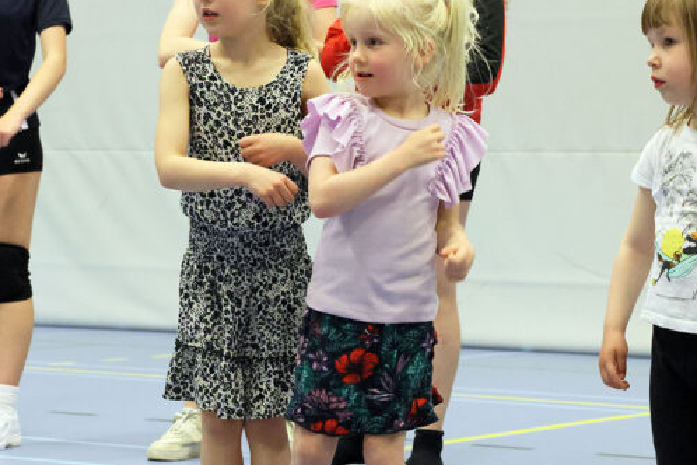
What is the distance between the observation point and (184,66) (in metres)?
5.76

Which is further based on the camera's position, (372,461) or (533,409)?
(533,409)

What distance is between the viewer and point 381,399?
528 centimetres

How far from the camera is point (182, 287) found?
5913mm

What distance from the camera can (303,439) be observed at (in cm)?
541

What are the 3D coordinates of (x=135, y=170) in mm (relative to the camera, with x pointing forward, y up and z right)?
(16237, 291, -996)

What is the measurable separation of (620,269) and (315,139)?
0.66 meters

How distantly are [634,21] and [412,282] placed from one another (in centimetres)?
856

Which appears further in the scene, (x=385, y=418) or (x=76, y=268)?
(x=76, y=268)

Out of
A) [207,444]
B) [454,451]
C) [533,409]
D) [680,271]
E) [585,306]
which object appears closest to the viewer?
[680,271]

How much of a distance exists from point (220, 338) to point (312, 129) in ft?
1.56

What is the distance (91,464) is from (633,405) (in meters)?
3.05

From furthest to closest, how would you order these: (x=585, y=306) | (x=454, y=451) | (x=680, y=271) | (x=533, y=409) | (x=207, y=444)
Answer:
(x=585, y=306) → (x=533, y=409) → (x=454, y=451) → (x=207, y=444) → (x=680, y=271)

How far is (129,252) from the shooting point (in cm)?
1636

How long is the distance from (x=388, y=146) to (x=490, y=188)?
9.32 metres

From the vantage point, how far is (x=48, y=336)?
15.8 meters

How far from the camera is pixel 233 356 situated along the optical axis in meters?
5.66

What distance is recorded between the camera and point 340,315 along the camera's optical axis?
17.4 ft

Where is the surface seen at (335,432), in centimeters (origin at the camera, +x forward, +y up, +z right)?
(529, -30, -2)

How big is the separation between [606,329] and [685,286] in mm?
214

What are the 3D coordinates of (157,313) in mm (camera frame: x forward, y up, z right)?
(16217, -375, -891)

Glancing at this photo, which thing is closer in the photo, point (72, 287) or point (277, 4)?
point (277, 4)

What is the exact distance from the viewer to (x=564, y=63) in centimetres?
1417
